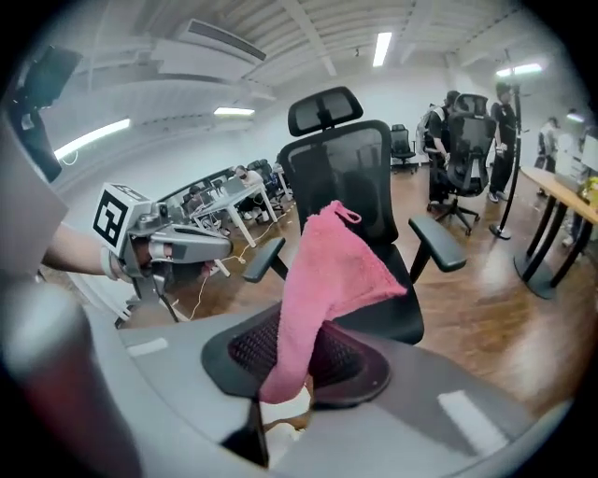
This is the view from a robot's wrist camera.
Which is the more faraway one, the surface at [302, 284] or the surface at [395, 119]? The surface at [395, 119].
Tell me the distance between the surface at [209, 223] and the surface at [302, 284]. 113.9 in.
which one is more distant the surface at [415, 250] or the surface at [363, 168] The surface at [415, 250].
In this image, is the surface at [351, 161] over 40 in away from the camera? No.
